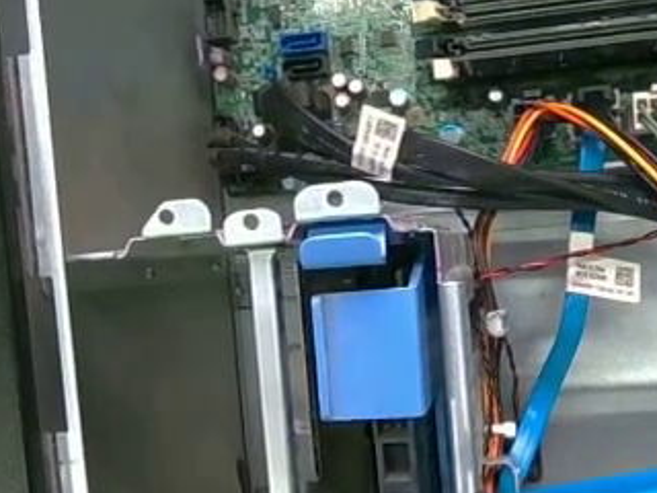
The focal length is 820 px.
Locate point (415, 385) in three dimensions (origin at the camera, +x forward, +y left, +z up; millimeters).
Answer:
(163, -18, -28)

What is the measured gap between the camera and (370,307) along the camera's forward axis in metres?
0.164

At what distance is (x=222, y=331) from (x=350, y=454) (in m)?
0.153

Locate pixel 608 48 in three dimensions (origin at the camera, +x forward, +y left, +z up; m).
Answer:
(0.269, -0.094, 0.066)

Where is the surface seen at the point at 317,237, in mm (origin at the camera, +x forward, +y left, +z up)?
(162, 2, 2)

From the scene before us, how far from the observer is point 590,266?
0.248 m

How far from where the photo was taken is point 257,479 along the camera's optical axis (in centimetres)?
32.7

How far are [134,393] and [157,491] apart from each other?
3.2cm

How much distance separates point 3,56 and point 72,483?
0.088m

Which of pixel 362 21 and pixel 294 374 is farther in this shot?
pixel 362 21

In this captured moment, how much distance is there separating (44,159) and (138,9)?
10.8 centimetres

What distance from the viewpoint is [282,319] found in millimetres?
173

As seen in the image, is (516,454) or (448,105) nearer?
(516,454)

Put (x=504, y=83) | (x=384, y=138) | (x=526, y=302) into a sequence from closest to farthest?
(x=384, y=138) < (x=504, y=83) < (x=526, y=302)

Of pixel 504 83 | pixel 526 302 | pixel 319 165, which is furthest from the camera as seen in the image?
pixel 526 302

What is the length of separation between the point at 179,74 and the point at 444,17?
0.094 metres

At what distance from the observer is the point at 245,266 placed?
331 mm

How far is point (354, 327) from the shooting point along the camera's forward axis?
0.165m

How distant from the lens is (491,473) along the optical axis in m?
0.226

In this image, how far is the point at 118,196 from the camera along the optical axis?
9.04 inches

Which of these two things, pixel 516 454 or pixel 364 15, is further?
pixel 364 15

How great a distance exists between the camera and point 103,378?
0.220m
